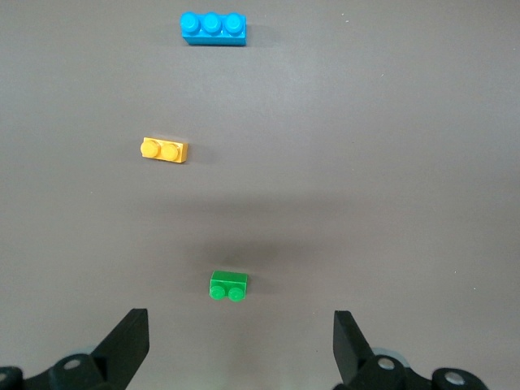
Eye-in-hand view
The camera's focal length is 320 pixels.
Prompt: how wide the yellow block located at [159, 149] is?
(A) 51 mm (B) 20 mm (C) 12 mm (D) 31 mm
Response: D

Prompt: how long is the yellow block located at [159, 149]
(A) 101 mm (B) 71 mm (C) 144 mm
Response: B

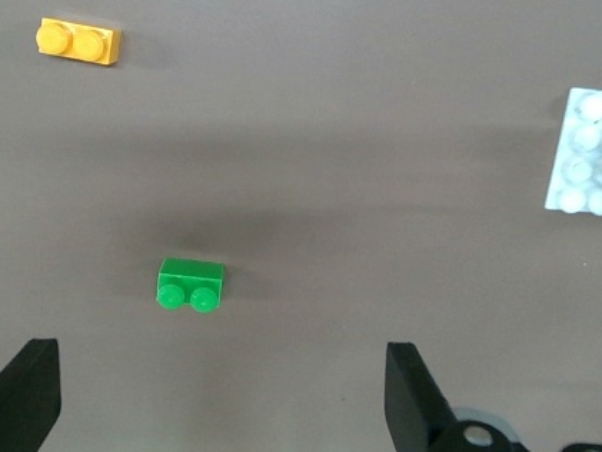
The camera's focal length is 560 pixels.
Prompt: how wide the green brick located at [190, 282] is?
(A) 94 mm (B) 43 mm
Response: B

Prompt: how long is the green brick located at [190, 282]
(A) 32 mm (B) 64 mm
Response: B

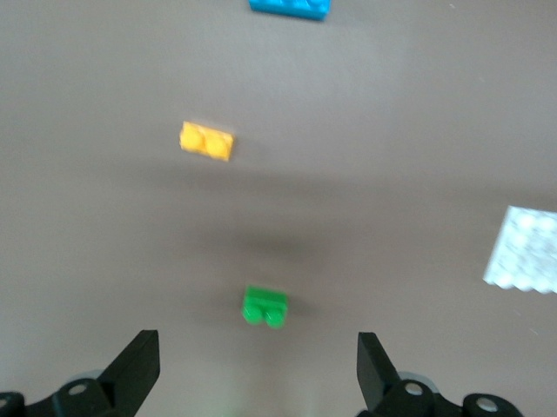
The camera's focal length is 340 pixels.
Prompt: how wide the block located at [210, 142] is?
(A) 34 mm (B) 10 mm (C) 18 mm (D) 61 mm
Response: A

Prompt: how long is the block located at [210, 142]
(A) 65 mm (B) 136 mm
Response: A

